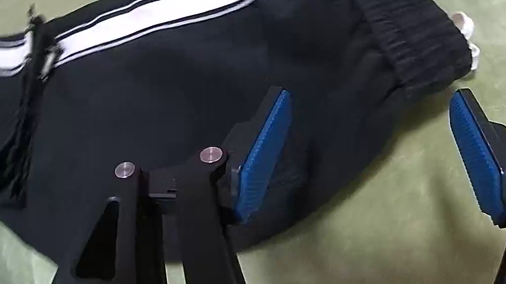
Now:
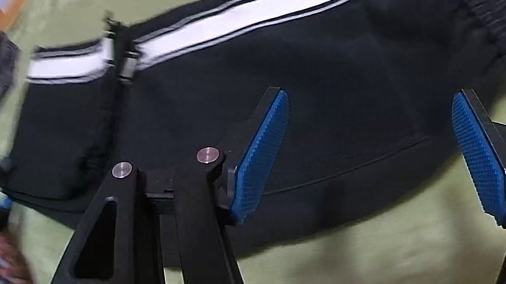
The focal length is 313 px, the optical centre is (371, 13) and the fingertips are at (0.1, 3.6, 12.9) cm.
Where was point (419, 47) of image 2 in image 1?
[310, 65]
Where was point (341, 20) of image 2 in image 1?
[236, 27]
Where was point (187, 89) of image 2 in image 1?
[89, 90]
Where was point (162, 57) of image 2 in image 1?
[74, 55]
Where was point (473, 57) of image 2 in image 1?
[366, 86]
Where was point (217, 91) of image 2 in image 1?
[113, 95]
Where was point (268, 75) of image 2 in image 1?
[159, 83]
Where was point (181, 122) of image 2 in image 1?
[87, 124]
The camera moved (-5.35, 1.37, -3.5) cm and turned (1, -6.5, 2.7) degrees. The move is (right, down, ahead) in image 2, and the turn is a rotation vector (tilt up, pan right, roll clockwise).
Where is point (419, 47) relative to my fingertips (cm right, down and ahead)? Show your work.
Same point in image 1: (310, 65)
Lens distortion: small
With the camera's turn undone = (310, 65) rotated by (-1, 6.5, -2.7) degrees = (349, 72)
Disparity in x = 349 - 419 = -70 px
Pixels from centre = 349 - 371 = -22 px
Depth = (focal length * move right - pixels from centre * move ahead) / disparity = (313 * (-5.35) - (-22) * (-3.5)) / (-70) = (-1674.55 - 77) / (-70) = -1751.55 / (-70) = 25.0 cm
Right of the camera = (x - centre x) * depth / focal length = (419 - 371) * 25.0 / 313 = 3.8 cm
Down from the camera = (y - centre y) * depth / focal length = (47 - 13) * 25.0 / 313 = 2.7 cm
From the fingertips = (right, down, depth) - fingertips = (3.8, 2.7, 25.0) - (0.1, 3.6, 12.9) = (3.7, -0.9, 12.1) cm
Between the fingers? no
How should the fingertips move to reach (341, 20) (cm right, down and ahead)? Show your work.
Same point in image 1: (236, 27)
Lens distortion: too large to triangulate
Depth ≈ 27.0 cm
Right of the camera = (x - centre x) * depth / focal length = (341 - 371) * 27.0 / 313 = -2.6 cm
Down from the camera = (y - centre y) * depth / focal length = (20 - 13) * 27.0 / 313 = 0.6 cm
From the fingertips = (right, down, depth) - fingertips = (-2.6, 0.6, 27.0) - (0.1, 3.6, 12.9) = (-2.7, -3.0, 14.1) cm
Between the fingers? no
